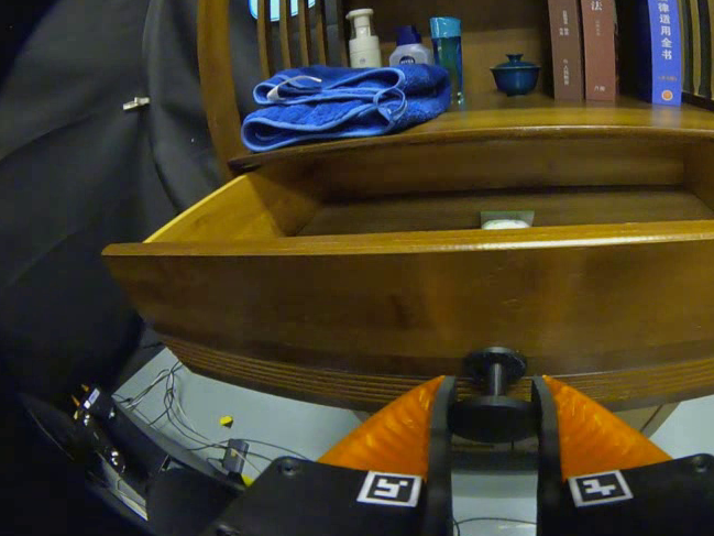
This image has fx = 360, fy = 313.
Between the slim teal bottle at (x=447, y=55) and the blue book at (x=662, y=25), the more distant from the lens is the slim teal bottle.
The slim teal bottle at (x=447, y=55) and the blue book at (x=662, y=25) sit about 11 inches from each other.
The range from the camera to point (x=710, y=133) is 6 inches.
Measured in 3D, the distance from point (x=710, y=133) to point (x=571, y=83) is 8 inches.
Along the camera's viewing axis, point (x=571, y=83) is 13 inches out.
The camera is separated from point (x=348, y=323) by 6 inches.
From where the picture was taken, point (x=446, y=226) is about 14 inches away.
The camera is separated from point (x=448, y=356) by 6 inches.
